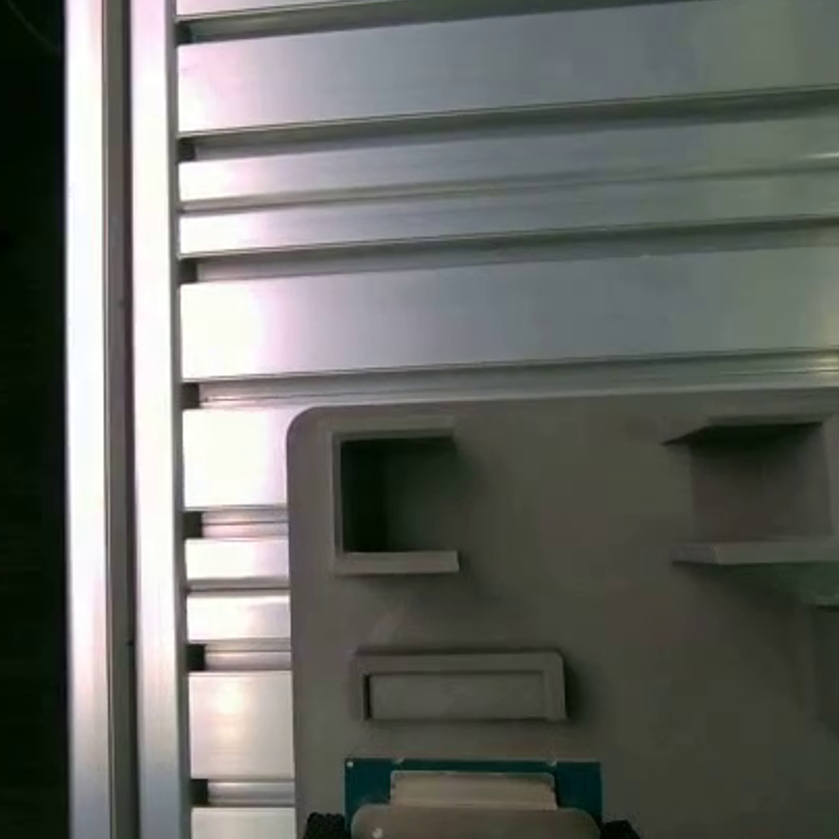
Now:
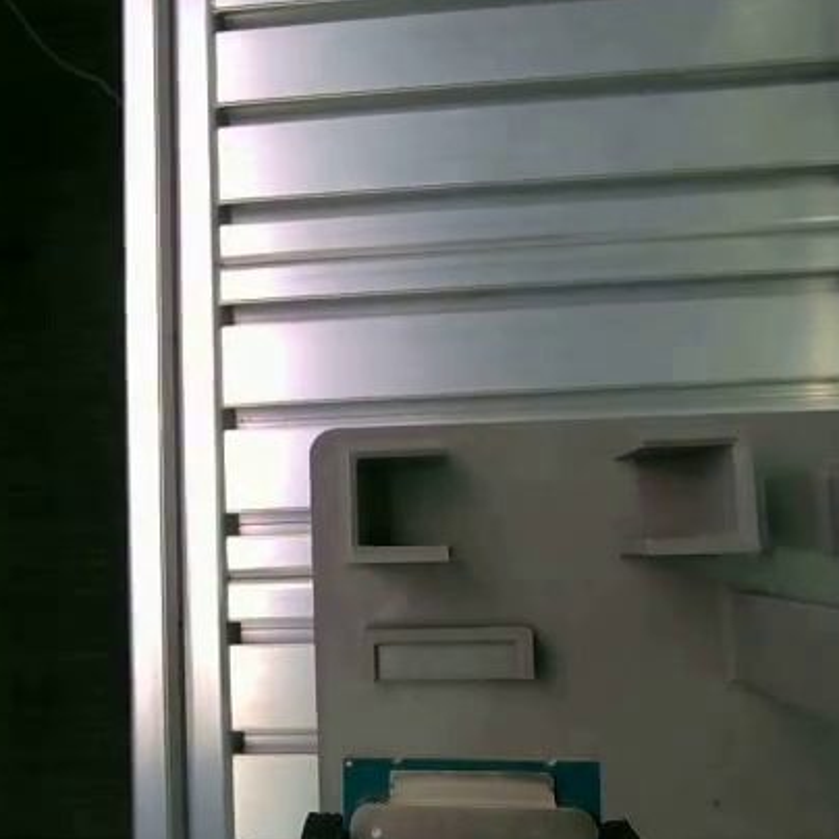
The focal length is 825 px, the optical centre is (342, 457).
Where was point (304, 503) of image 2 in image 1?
[279, 498]
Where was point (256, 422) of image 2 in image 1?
[223, 400]
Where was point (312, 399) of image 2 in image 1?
[290, 372]
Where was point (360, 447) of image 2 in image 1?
[345, 427]
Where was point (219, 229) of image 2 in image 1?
[178, 167]
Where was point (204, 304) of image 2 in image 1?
[160, 255]
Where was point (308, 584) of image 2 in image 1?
[284, 598]
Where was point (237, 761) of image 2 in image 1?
[197, 815]
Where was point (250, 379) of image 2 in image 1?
[215, 346]
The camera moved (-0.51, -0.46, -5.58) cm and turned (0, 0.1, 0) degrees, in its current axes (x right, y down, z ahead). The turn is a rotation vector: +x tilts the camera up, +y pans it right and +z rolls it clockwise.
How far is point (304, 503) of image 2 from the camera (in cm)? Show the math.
In image 1: (279, 498)
Lens distortion: small
Without the rotation = (279, 498) rotated by (0, -0.1, 0) degrees = (278, 498)
Disparity in x = 278 - 304 = -26 px
Pixels from centre = 278 - 342 = -64 px
Depth = (focal length · move right - pixels from centre · move ahead) / disparity = (825 · (-0.51) - (-64) · (-5.58)) / (-26) = (-420.75 - 357.12) / (-26) = -777.87 / (-26) = 29.9 cm
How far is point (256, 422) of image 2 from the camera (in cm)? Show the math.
In image 1: (223, 400)
Lens distortion: small
Without the rotation = (223, 400) rotated by (0, -0.1, 0) degrees = (222, 400)
Disparity in x = 222 - 256 = -34 px
Pixels from centre = 222 - 342 = -120 px
Depth = (focal length · move right - pixels from centre · move ahead) / disparity = (825 · (-0.51) - (-120) · (-5.58)) / (-34) = (-420.75 - 669.6) / (-34) = -1090.35 / (-34) = 32.1 cm
